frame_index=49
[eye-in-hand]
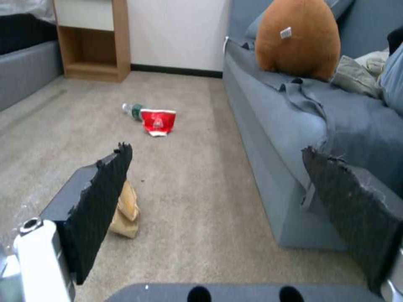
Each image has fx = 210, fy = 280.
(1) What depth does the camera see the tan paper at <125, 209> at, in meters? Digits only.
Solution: 0.57
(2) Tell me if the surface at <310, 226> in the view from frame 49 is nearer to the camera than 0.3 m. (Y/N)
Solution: N
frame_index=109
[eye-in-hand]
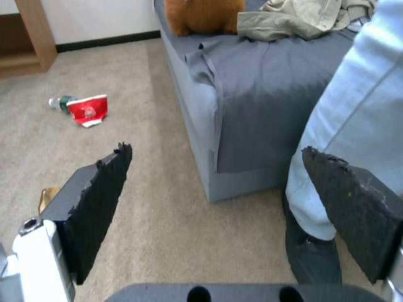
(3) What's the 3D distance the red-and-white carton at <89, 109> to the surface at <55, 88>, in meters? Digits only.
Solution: 0.47
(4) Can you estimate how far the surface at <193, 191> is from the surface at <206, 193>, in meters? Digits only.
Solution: 0.04
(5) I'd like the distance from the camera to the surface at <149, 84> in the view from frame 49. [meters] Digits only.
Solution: 1.57
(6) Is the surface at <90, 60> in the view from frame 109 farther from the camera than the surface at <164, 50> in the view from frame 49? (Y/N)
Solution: N
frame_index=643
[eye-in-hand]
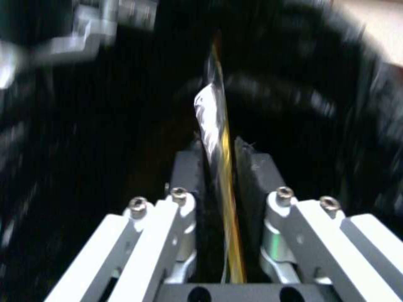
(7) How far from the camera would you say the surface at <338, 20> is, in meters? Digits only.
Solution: 0.14
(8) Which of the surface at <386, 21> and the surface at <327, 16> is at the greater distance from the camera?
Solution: surface at <386, 21>
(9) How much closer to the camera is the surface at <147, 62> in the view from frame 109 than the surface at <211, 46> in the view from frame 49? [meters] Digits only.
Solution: 0.35
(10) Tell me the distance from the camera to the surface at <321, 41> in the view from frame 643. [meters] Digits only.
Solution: 0.14
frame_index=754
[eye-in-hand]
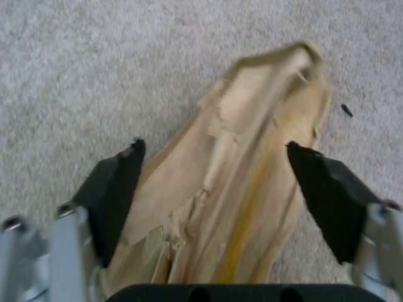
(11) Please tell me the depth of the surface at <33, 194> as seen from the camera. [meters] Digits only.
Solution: 0.13
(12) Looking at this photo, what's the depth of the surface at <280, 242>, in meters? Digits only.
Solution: 0.15
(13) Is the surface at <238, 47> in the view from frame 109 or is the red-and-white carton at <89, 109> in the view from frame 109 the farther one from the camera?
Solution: red-and-white carton at <89, 109> in the view from frame 109
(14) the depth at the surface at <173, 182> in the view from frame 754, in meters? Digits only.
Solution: 0.15
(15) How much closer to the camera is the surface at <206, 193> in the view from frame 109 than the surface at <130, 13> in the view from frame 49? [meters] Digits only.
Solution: 0.98
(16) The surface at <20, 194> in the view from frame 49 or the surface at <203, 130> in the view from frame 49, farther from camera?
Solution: surface at <203, 130> in the view from frame 49
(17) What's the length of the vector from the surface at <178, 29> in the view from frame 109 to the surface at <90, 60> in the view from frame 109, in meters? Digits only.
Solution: 1.13
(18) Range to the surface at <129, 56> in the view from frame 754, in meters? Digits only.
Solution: 0.17
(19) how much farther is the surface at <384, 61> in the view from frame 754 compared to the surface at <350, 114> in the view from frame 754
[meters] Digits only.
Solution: 0.03
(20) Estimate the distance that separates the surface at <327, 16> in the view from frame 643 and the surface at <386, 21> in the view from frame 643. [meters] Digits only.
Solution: 0.91
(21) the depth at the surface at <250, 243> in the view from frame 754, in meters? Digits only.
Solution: 0.15
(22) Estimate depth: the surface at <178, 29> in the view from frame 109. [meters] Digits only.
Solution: 0.69
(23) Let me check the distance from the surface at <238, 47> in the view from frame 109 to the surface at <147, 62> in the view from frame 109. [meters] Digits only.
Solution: 1.01
